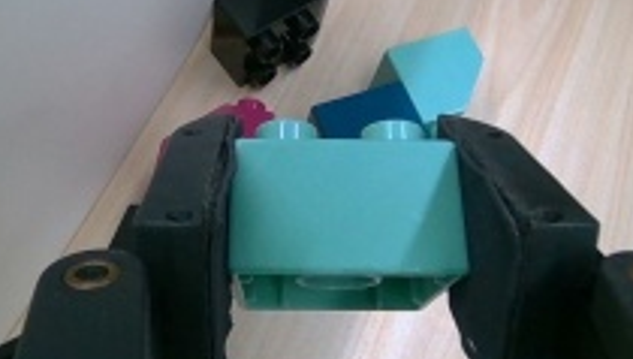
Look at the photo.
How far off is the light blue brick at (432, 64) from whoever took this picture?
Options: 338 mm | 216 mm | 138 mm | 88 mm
216 mm
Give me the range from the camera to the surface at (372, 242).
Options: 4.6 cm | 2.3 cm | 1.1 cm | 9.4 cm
9.4 cm
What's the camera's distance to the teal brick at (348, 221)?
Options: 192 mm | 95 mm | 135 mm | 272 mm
95 mm
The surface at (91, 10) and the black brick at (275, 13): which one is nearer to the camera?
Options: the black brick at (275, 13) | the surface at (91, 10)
the surface at (91, 10)
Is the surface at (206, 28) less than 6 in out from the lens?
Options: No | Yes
No
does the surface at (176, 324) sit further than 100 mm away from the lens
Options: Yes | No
No
